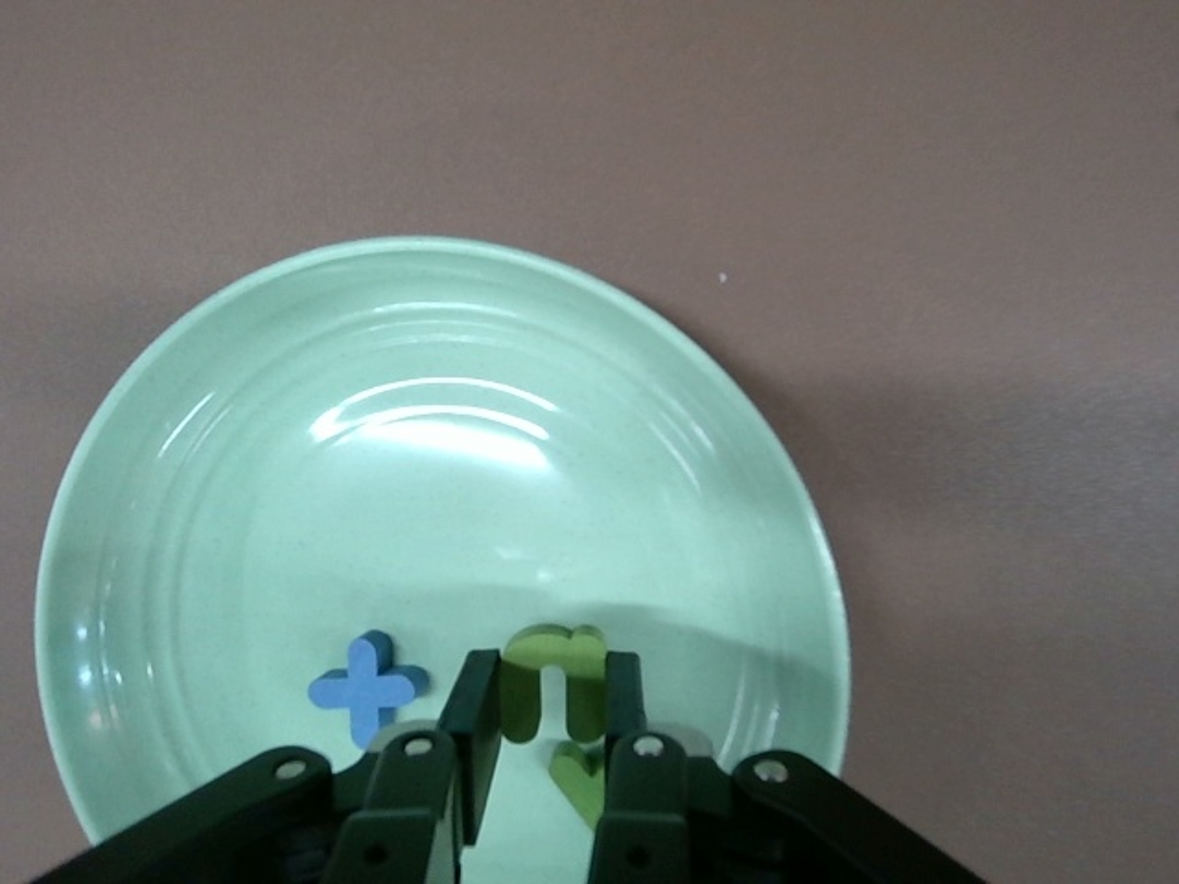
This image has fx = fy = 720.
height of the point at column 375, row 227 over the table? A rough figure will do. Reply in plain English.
Its height is 0 centimetres.
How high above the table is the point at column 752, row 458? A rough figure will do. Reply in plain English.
It's 2 centimetres up.
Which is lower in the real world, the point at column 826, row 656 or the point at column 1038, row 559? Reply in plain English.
The point at column 1038, row 559 is lower.
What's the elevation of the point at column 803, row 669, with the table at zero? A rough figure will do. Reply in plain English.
It's 2 centimetres up.
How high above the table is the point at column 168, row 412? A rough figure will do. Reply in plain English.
It's 2 centimetres up.
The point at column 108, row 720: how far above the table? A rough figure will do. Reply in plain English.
It's 2 centimetres up.
